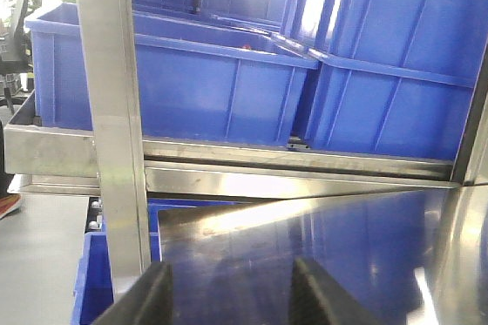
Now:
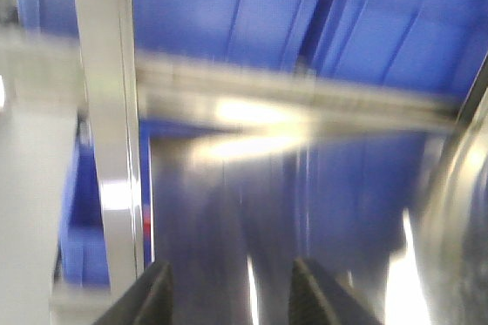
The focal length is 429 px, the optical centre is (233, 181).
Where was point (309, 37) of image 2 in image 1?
[301, 112]
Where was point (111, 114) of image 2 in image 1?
[121, 193]
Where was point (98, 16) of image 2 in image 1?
[107, 106]
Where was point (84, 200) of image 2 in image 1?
[96, 289]
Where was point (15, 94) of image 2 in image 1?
[31, 182]
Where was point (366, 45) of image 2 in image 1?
[354, 115]
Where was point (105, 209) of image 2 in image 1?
[116, 288]
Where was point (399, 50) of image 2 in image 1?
[386, 117]
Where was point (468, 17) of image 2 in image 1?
[445, 83]
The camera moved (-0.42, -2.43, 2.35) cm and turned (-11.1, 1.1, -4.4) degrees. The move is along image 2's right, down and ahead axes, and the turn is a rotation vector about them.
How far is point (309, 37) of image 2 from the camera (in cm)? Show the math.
Match in image 1: (301, 112)
Lens distortion: small
Without the rotation = (301, 112) rotated by (11.1, -1.1, 4.4) degrees = (304, 29)
Disparity in y = 29 - 37 = -8 px, too small to triangulate
Depth by eye ≈ 73.6 cm
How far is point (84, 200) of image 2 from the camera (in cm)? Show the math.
Match in image 1: (96, 289)
Lens distortion: small
Without the rotation = (96, 289) rotated by (11.1, -1.1, 4.4) degrees = (86, 193)
Disparity in y = 193 - 200 = -7 px, too small to triangulate
Depth by eye ≈ 102.3 cm
